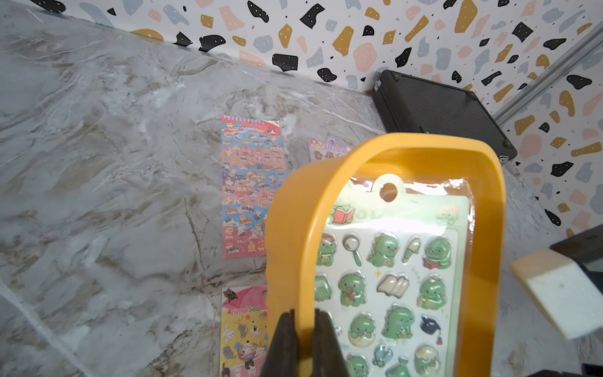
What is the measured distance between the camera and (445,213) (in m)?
0.156

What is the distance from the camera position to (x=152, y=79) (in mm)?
369

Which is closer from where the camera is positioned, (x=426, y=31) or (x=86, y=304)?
(x=86, y=304)

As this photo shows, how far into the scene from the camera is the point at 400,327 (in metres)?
0.157

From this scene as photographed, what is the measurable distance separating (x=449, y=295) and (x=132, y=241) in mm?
295

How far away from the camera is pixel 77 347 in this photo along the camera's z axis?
20.1 centimetres

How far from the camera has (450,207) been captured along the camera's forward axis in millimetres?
156

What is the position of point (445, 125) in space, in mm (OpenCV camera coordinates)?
(292, -119, 472)

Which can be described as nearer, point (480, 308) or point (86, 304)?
point (480, 308)

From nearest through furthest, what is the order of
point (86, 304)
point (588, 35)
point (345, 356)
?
point (345, 356), point (86, 304), point (588, 35)

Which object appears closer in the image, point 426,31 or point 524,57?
point 426,31

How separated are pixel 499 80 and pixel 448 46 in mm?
216

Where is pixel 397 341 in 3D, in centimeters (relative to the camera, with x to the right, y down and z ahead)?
(6.5, 9.7, 15.7)

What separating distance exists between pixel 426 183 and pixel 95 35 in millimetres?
509

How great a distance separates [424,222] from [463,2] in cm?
52.3

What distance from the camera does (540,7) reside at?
482 mm

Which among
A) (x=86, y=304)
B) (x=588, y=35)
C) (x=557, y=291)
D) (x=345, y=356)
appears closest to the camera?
(x=557, y=291)

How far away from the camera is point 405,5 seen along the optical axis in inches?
17.57

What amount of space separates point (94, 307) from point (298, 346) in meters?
0.239

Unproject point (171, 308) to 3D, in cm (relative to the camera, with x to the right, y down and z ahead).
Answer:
(-12.7, 11.0, 23.5)

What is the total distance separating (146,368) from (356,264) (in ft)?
0.683

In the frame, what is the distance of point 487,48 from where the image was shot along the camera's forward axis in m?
0.540

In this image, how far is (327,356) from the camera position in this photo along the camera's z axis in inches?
2.71
